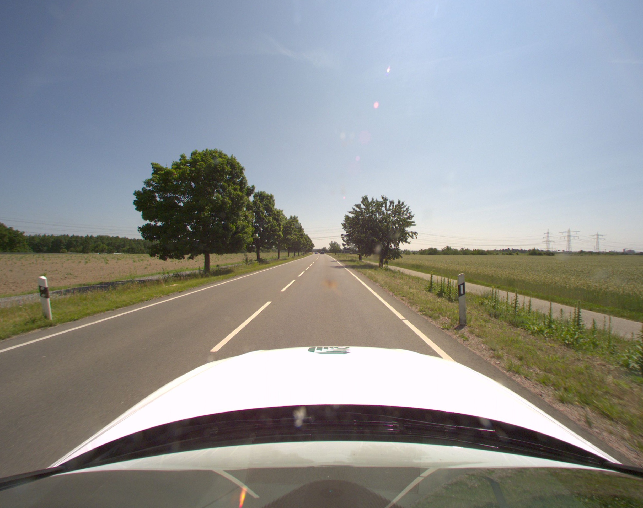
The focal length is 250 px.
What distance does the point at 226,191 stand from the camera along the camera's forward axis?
60.2ft

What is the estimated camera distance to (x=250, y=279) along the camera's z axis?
557 inches

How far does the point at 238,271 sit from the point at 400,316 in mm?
17330

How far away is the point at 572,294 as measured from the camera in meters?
13.0

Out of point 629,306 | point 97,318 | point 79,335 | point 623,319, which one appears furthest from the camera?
point 629,306

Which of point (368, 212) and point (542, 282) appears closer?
point (542, 282)

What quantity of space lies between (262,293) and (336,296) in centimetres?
293

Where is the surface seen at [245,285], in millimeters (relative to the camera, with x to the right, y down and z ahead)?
(-3445, 1432, 11722)

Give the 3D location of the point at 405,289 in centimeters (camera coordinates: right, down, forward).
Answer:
(342, 140, 1028)

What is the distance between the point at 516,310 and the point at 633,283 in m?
9.02

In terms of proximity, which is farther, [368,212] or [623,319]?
[368,212]

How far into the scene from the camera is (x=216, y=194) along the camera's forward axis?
62.0 ft

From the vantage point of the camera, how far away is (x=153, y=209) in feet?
64.9

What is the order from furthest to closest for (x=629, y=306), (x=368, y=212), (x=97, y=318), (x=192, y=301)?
(x=368, y=212), (x=629, y=306), (x=192, y=301), (x=97, y=318)

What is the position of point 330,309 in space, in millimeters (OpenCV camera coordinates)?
(234, 1434, 6694)

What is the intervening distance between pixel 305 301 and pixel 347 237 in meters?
36.6

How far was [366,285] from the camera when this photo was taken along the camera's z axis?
36.9 feet

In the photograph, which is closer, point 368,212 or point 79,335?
point 79,335

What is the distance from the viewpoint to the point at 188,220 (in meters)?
17.3

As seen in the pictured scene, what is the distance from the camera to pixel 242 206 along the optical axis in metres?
19.4

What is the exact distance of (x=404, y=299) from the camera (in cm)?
809

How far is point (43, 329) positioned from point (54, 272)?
3255 centimetres

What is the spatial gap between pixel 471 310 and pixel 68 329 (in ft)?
30.8
